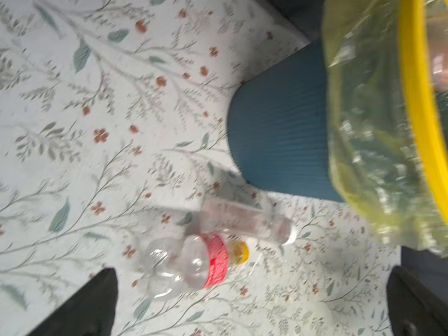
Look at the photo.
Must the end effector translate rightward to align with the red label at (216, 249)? No
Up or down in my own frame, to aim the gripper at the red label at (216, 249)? down
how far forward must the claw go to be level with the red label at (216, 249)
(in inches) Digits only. 7.3
